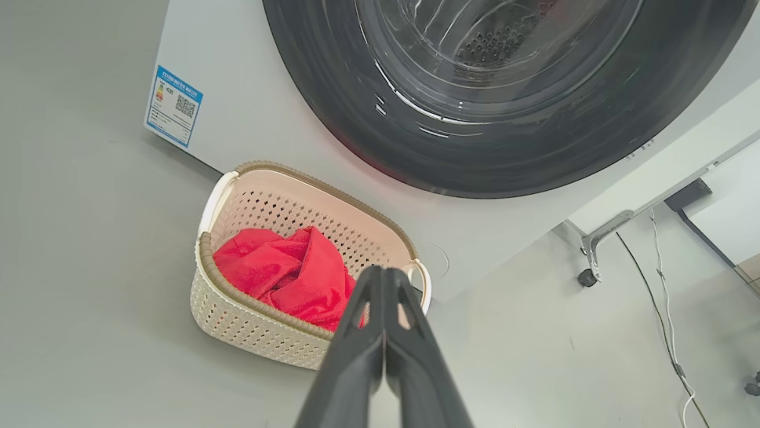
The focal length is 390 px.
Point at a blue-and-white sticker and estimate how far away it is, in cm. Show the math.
Position in the image: (175, 101)
Edges: (151, 100), (197, 113)
Size in the image = √((197 − 151)² + (113 − 100)²) = 48 px
Real size ≈ 6.7 cm
Distance = focal length × real size ÷ size in the image = 390 × 6.7 ÷ 48 = 54.4 cm
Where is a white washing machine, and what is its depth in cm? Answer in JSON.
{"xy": [457, 74], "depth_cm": 46.3}
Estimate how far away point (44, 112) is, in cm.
49.7
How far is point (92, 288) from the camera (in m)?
0.410
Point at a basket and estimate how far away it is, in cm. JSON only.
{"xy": [269, 197], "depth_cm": 51.5}
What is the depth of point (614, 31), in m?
0.385
